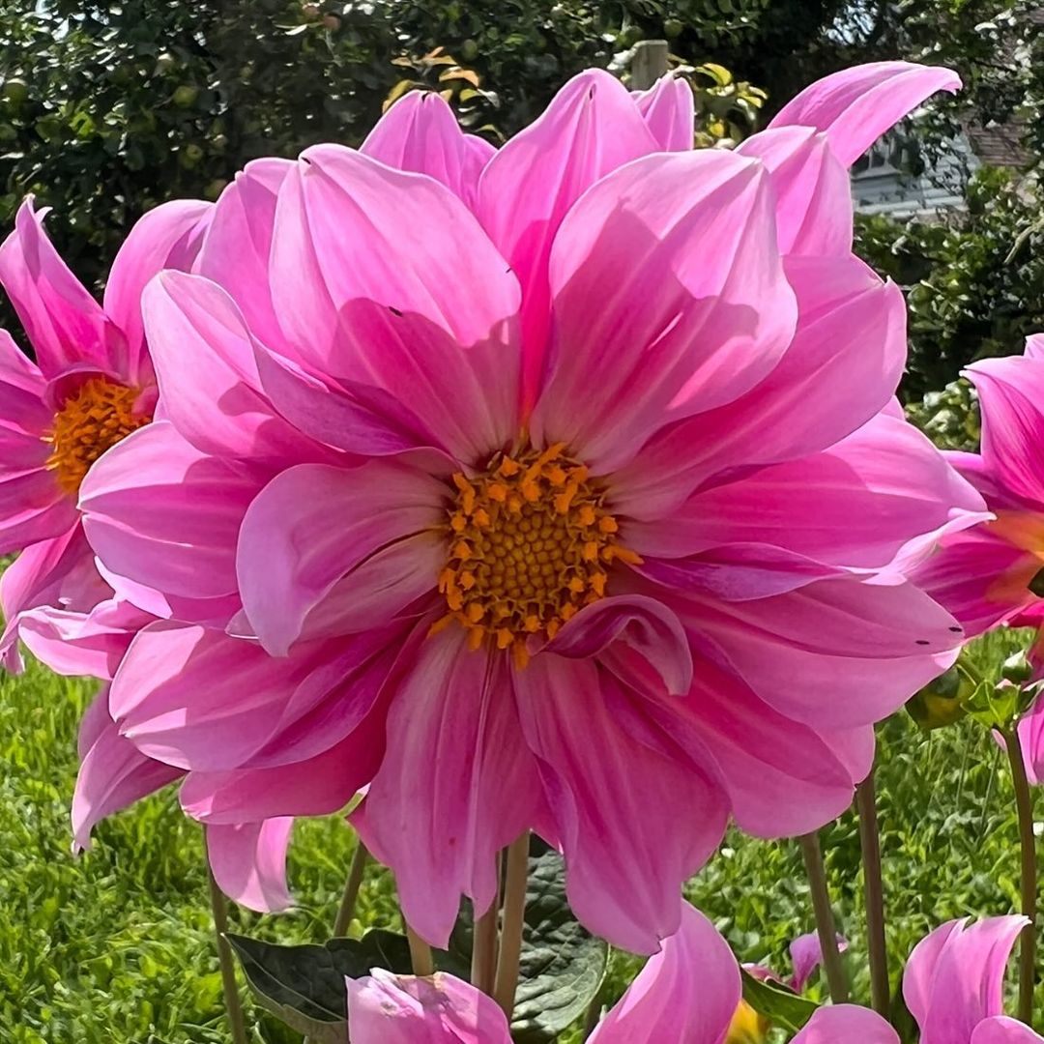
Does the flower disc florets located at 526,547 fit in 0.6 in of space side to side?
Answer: No.
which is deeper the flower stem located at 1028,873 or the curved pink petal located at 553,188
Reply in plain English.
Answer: Out of the flower stem located at 1028,873 and the curved pink petal located at 553,188, the one further from the camera is the flower stem.
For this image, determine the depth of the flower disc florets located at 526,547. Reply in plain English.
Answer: The range from the camera to the flower disc florets located at 526,547 is 13.4 in.
